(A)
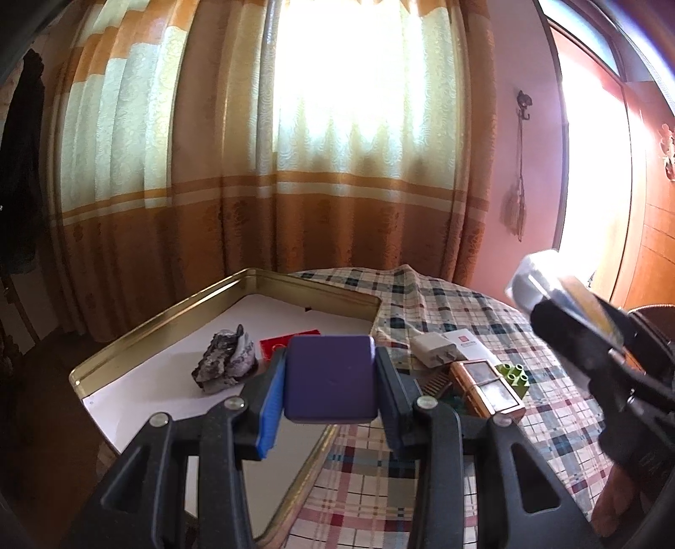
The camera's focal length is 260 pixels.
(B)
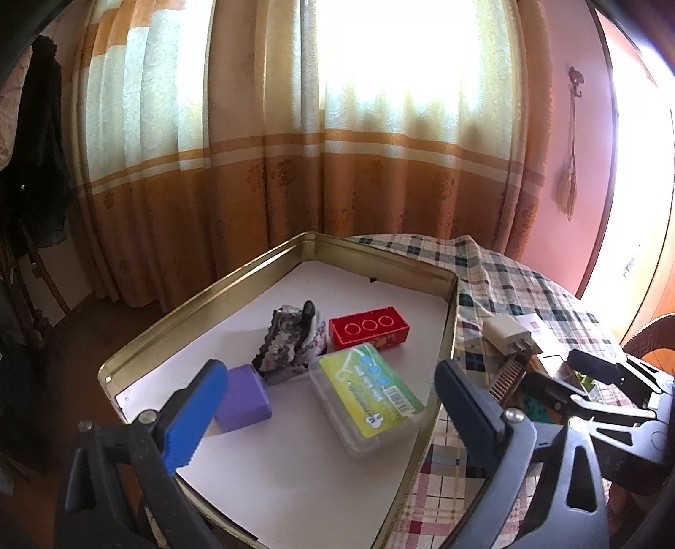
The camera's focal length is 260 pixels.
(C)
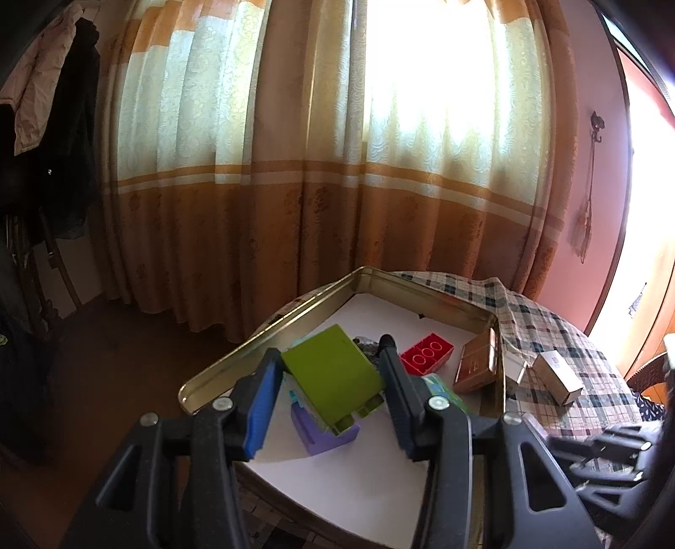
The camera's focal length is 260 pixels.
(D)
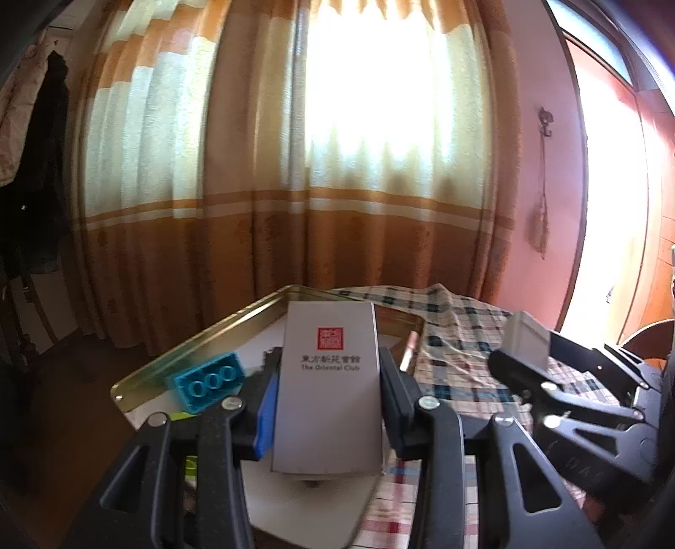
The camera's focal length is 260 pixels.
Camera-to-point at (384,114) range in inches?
23.2 in

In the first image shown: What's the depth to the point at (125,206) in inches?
27.0 in

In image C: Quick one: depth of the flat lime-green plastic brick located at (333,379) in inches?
3.9 in

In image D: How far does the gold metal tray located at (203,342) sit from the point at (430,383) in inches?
9.6 in

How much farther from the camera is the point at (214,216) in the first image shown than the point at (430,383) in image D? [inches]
16.7 in

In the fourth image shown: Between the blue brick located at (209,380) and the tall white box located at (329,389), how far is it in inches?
5.5 in

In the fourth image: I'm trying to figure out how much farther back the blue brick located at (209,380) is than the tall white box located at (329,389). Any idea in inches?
3.6 in

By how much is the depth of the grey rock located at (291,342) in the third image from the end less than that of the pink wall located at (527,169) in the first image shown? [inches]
19.1 in

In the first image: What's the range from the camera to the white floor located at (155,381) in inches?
7.3 in

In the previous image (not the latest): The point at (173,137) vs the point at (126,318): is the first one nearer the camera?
Yes

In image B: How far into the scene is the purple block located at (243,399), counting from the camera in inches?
5.8 in

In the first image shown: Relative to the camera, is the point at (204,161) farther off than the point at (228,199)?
No

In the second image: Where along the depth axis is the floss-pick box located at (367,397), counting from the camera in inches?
5.7 in

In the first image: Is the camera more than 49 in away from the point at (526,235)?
No

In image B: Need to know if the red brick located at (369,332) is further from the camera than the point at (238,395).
Yes

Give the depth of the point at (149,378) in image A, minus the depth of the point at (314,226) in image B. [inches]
-20.6 in

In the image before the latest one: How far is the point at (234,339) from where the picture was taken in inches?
39.4 in

